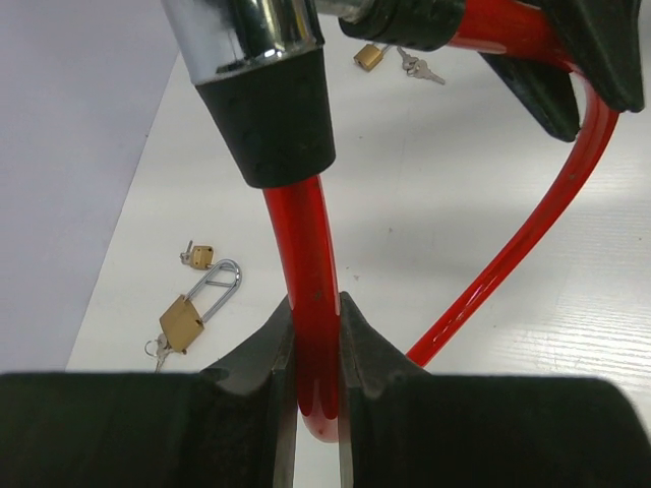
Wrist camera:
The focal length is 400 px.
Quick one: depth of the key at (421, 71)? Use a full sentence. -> In this image, the depth of the key at (421, 71) is roughly 46.2 cm.
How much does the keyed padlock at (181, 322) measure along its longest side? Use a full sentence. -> The real-world length of the keyed padlock at (181, 322) comes to approximately 12.6 cm.
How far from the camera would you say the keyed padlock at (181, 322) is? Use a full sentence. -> The camera is separated from the keyed padlock at (181, 322) by 48.3 cm.
